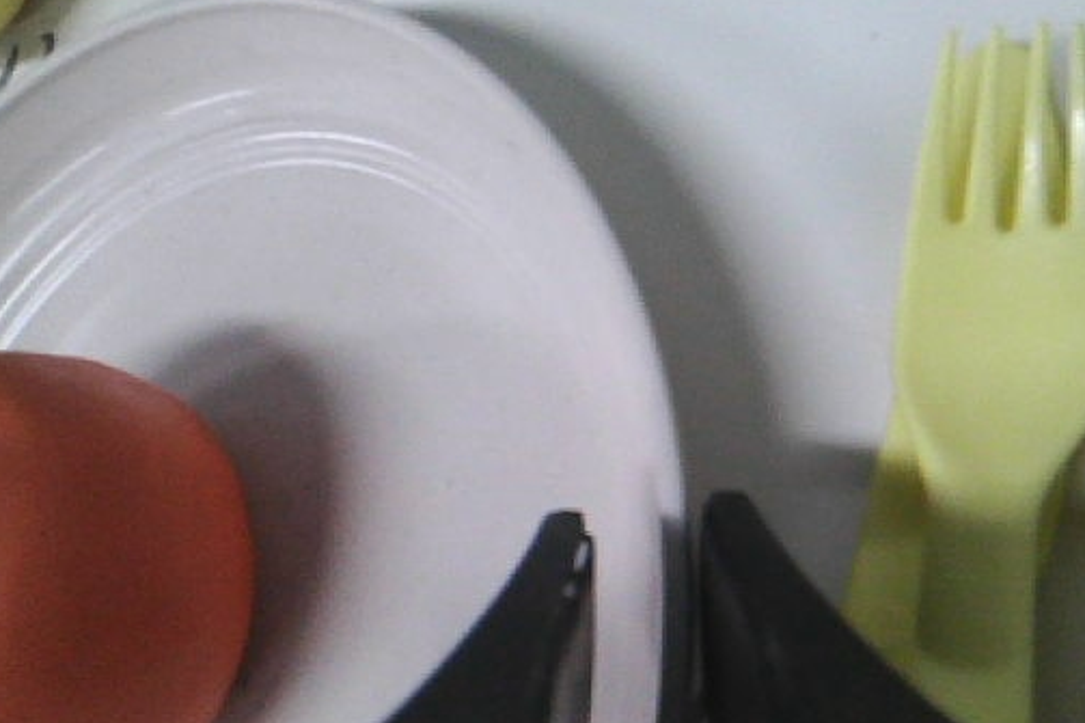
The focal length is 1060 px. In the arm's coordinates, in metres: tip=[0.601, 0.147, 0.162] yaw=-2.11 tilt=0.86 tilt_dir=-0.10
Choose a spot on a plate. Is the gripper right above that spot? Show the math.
Plate: pixel (272, 203)
Where the gripper would land: (678, 587)
Offset right in the image ~ -0.081 m
Offset up in the image ~ 0.071 m
Image right, in the arm's axes = (cos(yaw), sin(yaw)) = (cos(-2.11), sin(-2.11)) = (-0.513, -0.858)
Image up, in the arm's axes = (-sin(yaw), cos(yaw)) = (0.858, -0.513)
Move = offset right * image right + offset up * image up = -0.081 * (-0.513, -0.858) + 0.071 * (0.858, -0.513) = (0.102, 0.033) m
New position = tip + move = (0.601, 0.147) + (0.102, 0.033) = (0.703, 0.180) m
Length of the move = sqrt(0.102**2 + 0.033**2) = 0.107 m
Lined up (within 0.02 m)? 0.107 >= 0.02, so no
